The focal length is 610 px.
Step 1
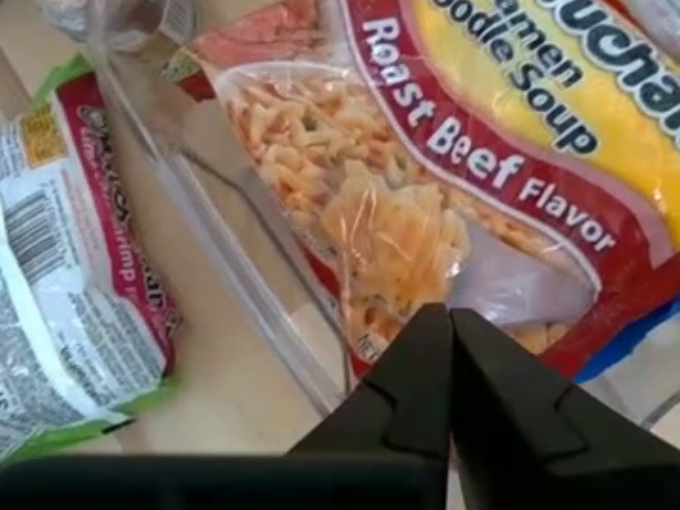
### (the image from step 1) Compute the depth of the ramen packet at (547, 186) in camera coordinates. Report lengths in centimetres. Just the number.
13.7

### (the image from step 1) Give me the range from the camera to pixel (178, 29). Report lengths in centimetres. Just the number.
24.7

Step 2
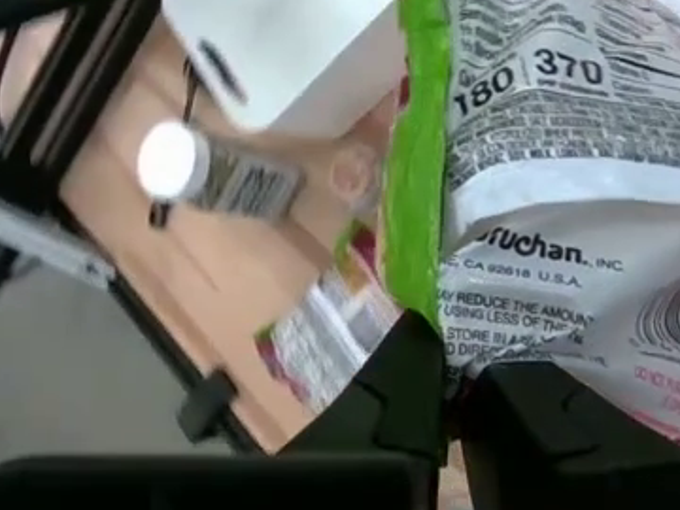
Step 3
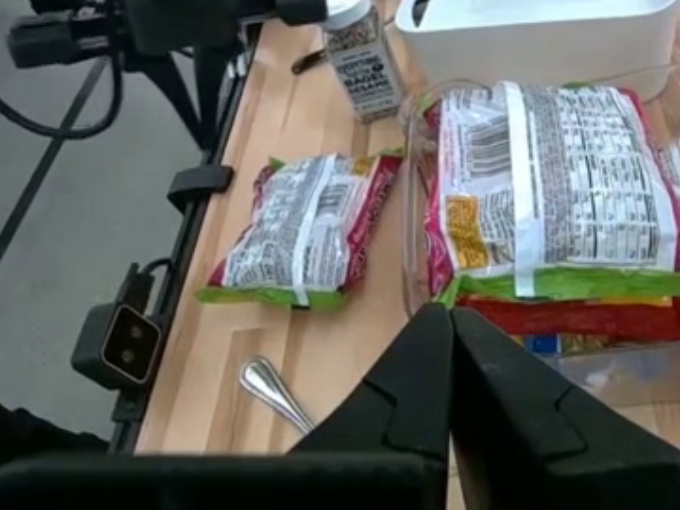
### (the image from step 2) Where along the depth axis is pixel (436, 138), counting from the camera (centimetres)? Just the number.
8.5

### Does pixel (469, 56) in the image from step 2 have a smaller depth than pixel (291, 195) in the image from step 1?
Yes

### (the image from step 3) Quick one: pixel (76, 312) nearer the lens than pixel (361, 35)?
No

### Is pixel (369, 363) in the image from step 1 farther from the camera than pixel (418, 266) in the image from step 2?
Yes

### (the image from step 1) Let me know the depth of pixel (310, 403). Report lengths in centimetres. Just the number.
24.3

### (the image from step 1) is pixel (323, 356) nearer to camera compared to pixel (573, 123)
No

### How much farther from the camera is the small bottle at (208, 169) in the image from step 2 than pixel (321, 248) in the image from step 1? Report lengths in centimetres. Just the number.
20.8

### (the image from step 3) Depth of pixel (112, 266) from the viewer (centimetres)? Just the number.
187.2

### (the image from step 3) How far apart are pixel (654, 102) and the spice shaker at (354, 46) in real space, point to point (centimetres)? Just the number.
22.2

